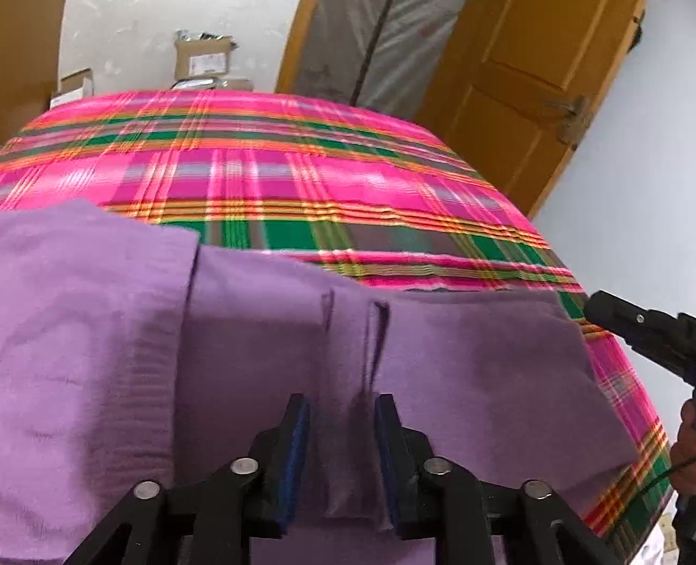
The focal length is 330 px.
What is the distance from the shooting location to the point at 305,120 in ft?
1.47

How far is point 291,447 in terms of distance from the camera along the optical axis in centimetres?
7.9

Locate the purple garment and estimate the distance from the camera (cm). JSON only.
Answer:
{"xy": [81, 357], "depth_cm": 9.4}

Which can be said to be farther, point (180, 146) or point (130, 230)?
point (180, 146)

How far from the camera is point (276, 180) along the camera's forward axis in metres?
0.28

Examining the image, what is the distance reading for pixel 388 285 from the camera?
0.22 m

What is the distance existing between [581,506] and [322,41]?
1760 millimetres

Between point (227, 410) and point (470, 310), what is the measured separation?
0.14 m

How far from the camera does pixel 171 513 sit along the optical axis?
0.178ft

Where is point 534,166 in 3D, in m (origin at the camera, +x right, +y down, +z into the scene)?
(0.634, -0.413, 0.949)

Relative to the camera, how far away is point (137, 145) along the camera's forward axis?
279 mm

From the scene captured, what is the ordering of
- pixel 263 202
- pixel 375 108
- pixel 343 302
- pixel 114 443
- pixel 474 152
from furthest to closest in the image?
pixel 375 108 > pixel 474 152 > pixel 263 202 > pixel 343 302 > pixel 114 443

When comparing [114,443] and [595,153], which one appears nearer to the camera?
[114,443]

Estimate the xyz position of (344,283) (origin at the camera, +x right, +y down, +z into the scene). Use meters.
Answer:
(-0.002, 0.000, 0.181)

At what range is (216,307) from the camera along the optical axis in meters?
0.15

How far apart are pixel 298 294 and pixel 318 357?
0.04m

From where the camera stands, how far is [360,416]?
0.12 metres

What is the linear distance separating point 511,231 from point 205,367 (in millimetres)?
370
